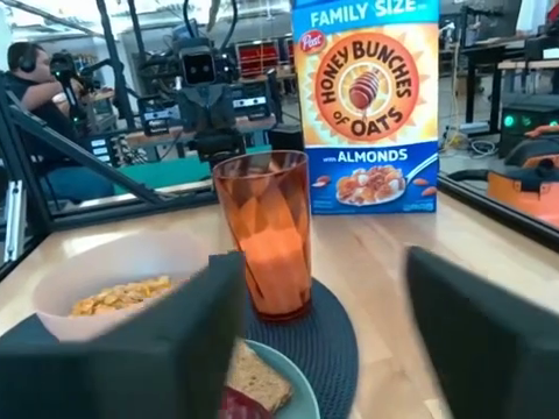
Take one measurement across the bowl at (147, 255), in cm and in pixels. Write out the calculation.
Real span ≈ 17.3 cm
Edge pixels: (40, 318), (197, 240)
Span in pixels = √((197 - 40)² + (318 - 240)²) = 175 px
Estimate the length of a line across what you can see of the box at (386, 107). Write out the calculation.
Real span ≈ 19.1 cm
Edge pixels: (301, 107), (437, 107)
Span in pixels = 437 - 301 = 136 px
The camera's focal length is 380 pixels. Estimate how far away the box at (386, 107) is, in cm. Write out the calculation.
Distance from the camera = focal length × real span / span in pixels = 380 × 19.1 / 136 = 53.4 cm
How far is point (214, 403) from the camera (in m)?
0.080
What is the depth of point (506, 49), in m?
3.757
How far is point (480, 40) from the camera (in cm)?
383.6
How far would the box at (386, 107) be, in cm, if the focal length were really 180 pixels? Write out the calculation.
Distance from the camera = focal length × real span / span in pixels = 180 × 19.1 / 136 = 25.3 cm
